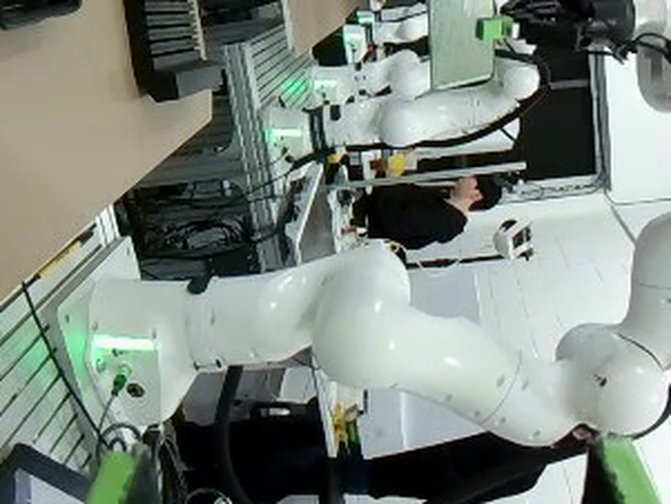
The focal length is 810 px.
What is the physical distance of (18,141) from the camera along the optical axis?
59.6 cm

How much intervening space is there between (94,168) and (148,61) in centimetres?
17.9

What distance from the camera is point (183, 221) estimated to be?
2523mm

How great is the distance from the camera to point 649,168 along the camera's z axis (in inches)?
201.23

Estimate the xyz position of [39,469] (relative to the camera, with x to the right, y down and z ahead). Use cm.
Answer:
(-30.7, 22.6, 77.6)

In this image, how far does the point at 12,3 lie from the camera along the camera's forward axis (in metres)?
0.59

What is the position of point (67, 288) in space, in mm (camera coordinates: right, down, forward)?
(-322, 46, 933)

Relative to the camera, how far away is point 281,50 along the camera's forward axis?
221.0cm

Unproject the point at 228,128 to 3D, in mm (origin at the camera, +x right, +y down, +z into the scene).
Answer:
(-271, -310, 2003)

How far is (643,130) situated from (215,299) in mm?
4685

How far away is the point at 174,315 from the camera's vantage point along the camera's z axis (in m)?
0.96

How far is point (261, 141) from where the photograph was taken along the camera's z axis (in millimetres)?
1923

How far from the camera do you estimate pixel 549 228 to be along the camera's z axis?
15.880ft

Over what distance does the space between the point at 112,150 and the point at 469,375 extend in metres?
0.49

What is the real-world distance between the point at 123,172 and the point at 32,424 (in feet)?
0.96

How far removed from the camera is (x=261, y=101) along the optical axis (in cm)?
199.3
